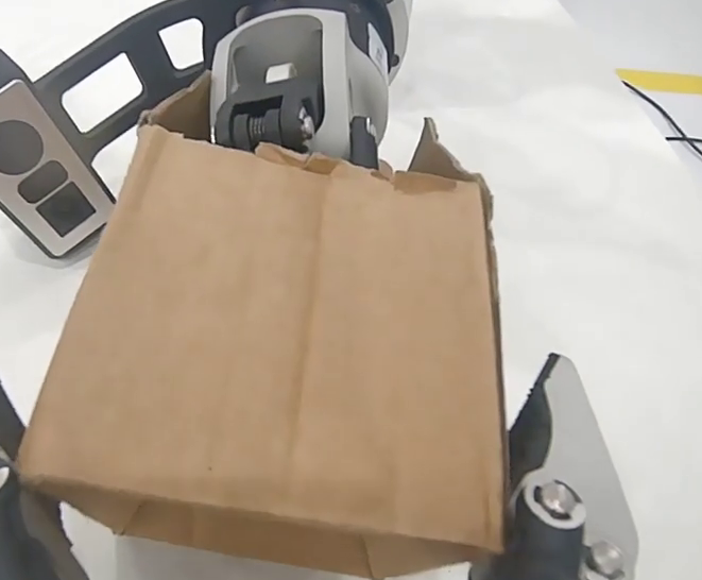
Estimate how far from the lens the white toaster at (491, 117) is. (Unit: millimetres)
I can't spot any white toaster.
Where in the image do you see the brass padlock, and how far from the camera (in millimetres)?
I'd need a view that shows the brass padlock, and this one doesn't.
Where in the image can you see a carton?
(295, 337)
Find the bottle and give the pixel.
I don't see the bottle anywhere in the frame.
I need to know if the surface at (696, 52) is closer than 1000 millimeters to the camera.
No
